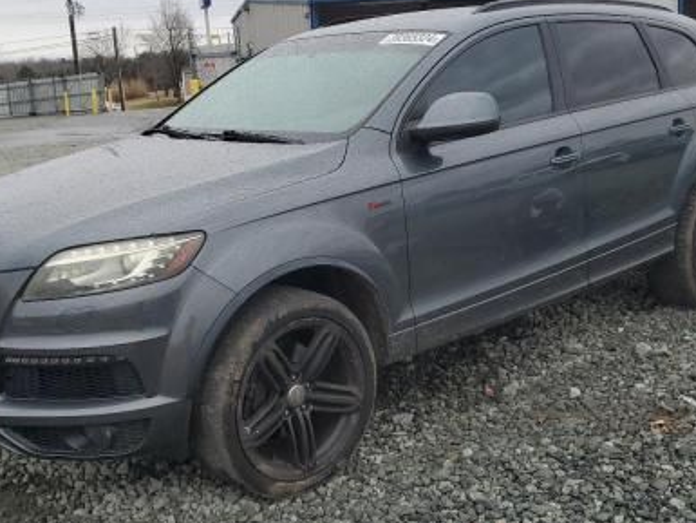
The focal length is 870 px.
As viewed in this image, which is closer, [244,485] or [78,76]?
[244,485]

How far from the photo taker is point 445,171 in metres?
3.46

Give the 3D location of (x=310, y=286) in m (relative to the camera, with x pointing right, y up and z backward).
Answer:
(-0.14, -0.09, -3.24)

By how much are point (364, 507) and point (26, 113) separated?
45343 mm

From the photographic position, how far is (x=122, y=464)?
338cm

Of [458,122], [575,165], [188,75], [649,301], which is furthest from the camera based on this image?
[188,75]

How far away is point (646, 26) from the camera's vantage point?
185 inches

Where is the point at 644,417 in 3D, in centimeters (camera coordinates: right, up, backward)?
(123, -64, -365)

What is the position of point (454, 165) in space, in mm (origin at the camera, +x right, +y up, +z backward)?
(427, 385, -3488)

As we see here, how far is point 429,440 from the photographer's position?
352cm

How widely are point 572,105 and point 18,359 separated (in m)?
2.71

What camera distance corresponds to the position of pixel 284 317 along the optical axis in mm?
2956

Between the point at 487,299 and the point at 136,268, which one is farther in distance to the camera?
the point at 487,299

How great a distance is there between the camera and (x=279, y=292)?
9.89 feet

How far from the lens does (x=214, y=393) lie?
9.33ft

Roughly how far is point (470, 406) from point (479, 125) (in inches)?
48.9

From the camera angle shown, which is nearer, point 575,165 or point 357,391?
point 357,391

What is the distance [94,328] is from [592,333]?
2.81 metres

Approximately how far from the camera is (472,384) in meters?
4.02

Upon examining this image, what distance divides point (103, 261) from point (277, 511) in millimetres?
1044

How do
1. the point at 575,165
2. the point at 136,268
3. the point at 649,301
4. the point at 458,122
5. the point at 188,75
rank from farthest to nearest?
1. the point at 188,75
2. the point at 649,301
3. the point at 575,165
4. the point at 458,122
5. the point at 136,268

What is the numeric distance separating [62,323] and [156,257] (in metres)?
0.35

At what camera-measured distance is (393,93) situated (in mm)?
3481
